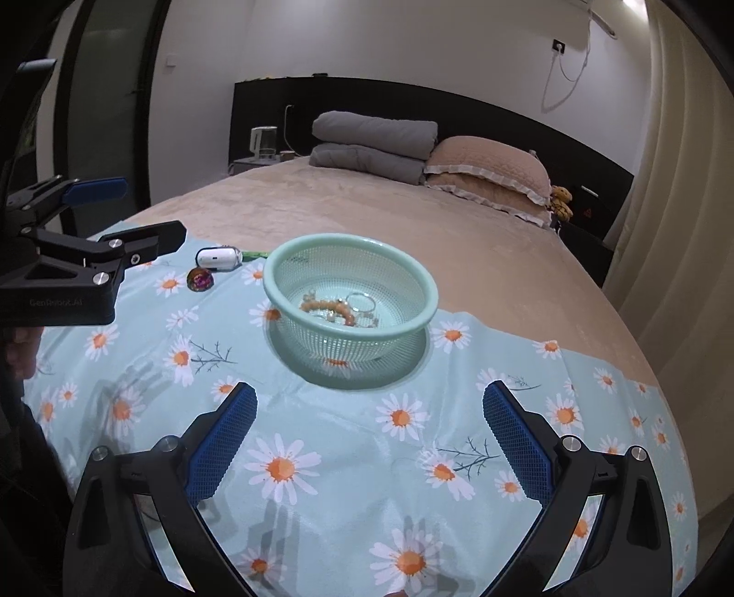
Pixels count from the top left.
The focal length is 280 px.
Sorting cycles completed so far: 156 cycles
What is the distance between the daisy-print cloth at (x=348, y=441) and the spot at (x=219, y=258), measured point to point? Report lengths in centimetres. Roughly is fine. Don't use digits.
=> thirty-five centimetres
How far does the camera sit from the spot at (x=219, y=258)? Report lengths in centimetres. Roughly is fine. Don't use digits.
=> forty-two centimetres
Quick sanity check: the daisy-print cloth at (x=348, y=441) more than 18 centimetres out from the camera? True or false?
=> true
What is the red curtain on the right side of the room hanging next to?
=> The curtain is cream or beige rather than red, and it hangs beside the bed.
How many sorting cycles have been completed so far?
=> 156 cycles
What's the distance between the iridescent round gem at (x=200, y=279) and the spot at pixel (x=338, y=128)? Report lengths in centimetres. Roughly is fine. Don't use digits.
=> one hundred twenty-three centimetres
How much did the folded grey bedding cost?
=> Can't tell from the photo
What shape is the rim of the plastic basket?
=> Round
